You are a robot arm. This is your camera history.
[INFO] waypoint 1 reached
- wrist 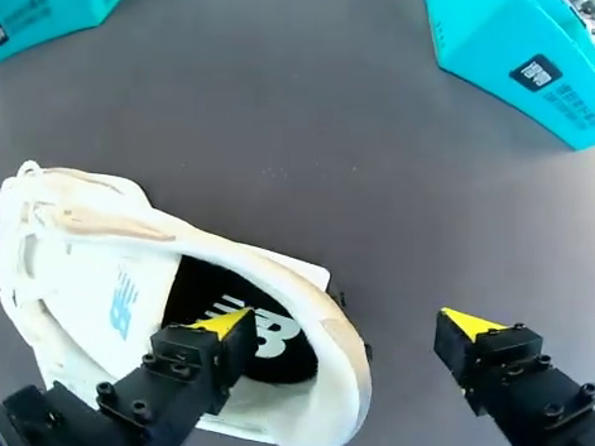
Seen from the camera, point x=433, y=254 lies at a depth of 20.0 centimetres.
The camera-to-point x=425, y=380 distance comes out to 18.4 centimetres.
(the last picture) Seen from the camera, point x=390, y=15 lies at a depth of 23.1 centimetres.
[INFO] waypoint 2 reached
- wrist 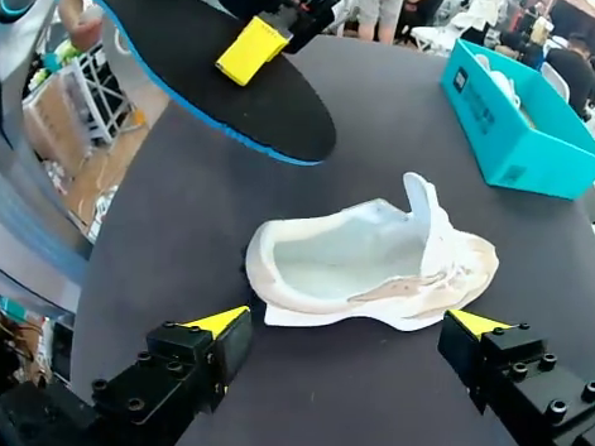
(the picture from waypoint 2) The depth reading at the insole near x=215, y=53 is 12.3 centimetres.
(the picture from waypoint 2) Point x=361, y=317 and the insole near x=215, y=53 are 28.2 centimetres apart.
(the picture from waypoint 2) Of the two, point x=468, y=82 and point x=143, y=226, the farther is point x=468, y=82.
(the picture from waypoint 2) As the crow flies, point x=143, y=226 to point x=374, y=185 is 35.0 centimetres.
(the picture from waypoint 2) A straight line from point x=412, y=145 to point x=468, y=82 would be 21.8 centimetres long.
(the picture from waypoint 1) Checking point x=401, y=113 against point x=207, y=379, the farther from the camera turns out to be point x=401, y=113.
